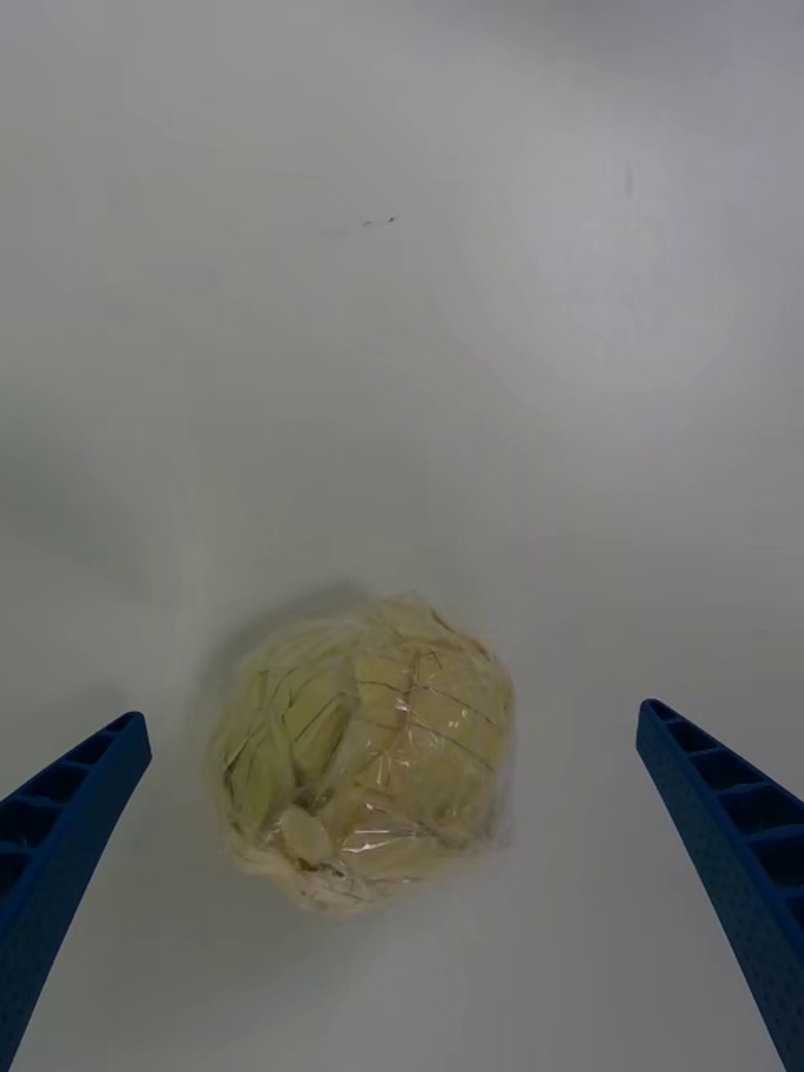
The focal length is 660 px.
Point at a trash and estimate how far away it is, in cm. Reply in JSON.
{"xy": [362, 757], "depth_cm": 12.0}
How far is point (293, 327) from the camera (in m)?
0.194
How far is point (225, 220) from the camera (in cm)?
19.5
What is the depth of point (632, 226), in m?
0.232
